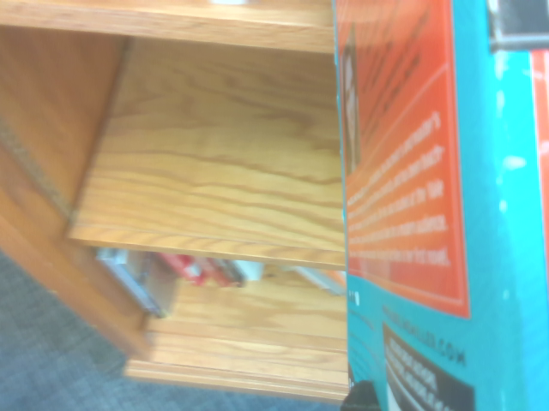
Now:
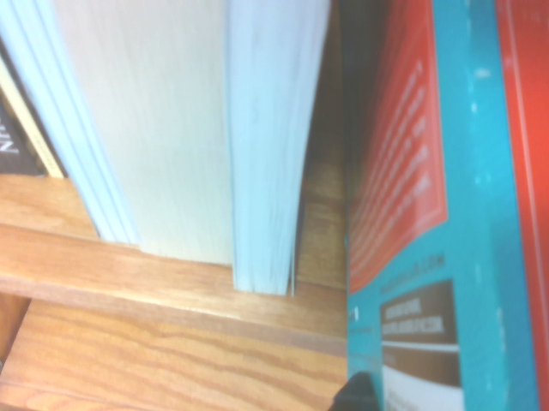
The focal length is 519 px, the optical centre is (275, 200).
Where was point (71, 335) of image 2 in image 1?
[127, 190]
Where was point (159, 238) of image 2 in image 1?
out of view
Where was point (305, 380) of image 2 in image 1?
[317, 209]
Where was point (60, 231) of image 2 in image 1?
out of view
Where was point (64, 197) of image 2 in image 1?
out of view
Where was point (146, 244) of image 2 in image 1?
out of view
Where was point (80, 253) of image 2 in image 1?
out of view
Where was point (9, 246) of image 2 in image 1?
out of view
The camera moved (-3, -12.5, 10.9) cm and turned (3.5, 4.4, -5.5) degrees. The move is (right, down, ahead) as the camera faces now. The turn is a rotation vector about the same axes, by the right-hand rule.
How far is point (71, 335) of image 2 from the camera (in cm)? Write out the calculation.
In image 1: (127, 190)
Lens distortion: small
With the camera's turn undone = (127, 190) rotated by (-3.5, -4.4, 5.5) degrees = (83, 205)
Disparity in y = 205 - 335 = -130 px
Pixels from centre = 205 - 200 = 5 px
Depth = (focal length * move down - pixels from centre * move ahead) / disparity = (519 * (-12.5) - 5 * 10.9) / (-130) = (-6487.5 - 54.5) / (-130) = -6542 / (-130) = 50.3 cm
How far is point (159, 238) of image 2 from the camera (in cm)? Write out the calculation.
In image 1: out of view, so can't triangulate
Depth by eye ~ 17.1 cm
